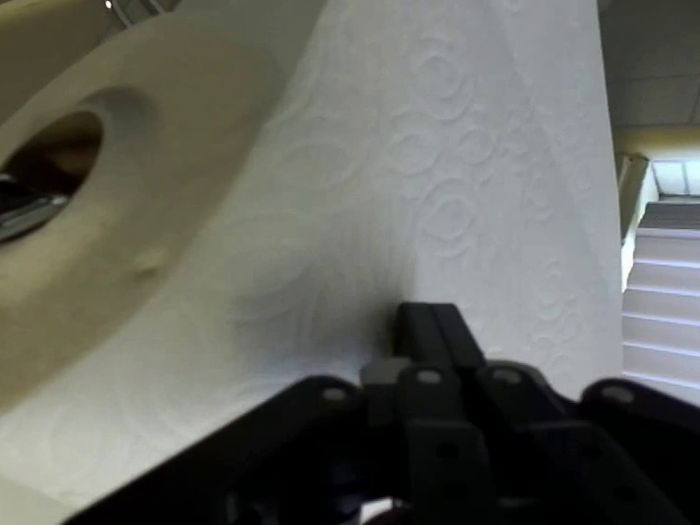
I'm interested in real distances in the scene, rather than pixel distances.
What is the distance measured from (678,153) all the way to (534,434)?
1.568 ft

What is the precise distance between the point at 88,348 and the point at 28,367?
0.014 meters

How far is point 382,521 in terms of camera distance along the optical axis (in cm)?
9.3

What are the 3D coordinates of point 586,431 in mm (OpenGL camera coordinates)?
(36, -26, -105)

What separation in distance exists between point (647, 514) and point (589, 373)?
163 mm

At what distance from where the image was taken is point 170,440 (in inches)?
5.81

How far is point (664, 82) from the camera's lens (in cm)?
54.6

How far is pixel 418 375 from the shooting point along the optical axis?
0.128 m

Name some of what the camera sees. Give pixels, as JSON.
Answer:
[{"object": "embossed paper towel roll", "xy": [223, 245]}]

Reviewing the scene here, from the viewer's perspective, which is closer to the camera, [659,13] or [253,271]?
[253,271]

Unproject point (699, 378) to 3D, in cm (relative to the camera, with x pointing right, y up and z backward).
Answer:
(20.9, -7.0, -42.0)

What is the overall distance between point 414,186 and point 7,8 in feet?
1.298

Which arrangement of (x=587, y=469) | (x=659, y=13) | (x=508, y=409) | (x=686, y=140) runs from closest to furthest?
(x=587, y=469)
(x=508, y=409)
(x=686, y=140)
(x=659, y=13)

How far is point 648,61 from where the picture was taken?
0.564 meters

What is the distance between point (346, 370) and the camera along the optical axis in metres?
0.166

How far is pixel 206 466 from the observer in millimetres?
98

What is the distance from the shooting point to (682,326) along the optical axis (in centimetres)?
44.2

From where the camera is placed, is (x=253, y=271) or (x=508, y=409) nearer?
(x=508, y=409)
